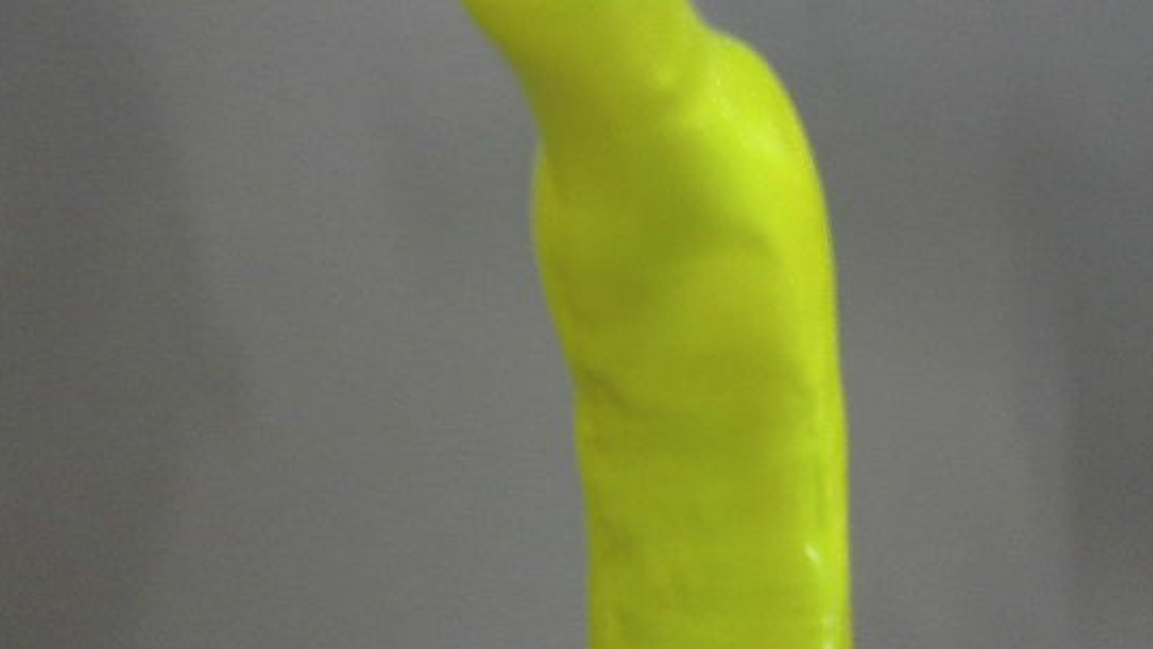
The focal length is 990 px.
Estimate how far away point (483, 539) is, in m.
0.315
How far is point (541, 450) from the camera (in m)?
0.322
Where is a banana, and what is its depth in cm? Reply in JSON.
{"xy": [683, 254], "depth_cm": 10.4}
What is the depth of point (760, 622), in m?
0.113
